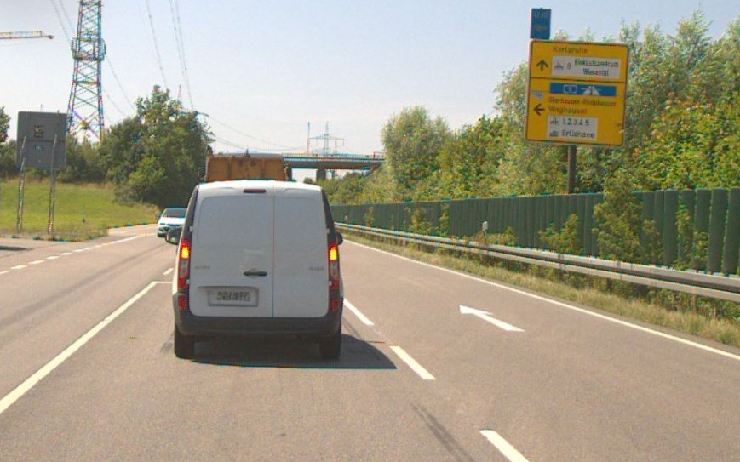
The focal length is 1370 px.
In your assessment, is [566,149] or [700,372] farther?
[566,149]

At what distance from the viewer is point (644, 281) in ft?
76.2

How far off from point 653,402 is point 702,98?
2186 cm

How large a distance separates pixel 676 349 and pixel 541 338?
181 centimetres

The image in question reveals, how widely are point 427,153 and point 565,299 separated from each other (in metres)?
53.7

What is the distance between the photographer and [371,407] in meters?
11.0

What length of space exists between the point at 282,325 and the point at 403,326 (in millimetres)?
5226

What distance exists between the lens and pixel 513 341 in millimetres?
16708

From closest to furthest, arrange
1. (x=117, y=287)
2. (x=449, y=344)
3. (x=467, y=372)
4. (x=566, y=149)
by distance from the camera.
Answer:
(x=467, y=372) → (x=449, y=344) → (x=117, y=287) → (x=566, y=149)

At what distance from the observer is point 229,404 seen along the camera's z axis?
10.7 meters

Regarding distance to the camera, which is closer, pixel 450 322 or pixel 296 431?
pixel 296 431

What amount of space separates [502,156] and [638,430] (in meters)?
42.5

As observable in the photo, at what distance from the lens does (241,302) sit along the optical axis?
13589 millimetres

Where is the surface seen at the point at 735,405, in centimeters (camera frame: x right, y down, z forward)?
(298, 136, 1157)

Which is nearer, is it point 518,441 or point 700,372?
point 518,441

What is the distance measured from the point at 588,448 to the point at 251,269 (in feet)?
17.4

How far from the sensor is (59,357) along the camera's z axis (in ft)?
45.1

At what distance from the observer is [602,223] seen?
81.5 ft

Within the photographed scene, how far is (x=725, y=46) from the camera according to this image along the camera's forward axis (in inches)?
1369

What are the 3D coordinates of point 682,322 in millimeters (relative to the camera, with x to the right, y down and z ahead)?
(4388, 1225, 19789)

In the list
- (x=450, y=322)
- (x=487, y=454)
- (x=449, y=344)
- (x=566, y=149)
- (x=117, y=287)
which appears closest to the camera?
(x=487, y=454)

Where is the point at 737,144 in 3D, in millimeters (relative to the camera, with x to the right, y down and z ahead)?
(7338, -1671, 28171)

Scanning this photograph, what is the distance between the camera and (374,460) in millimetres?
8461
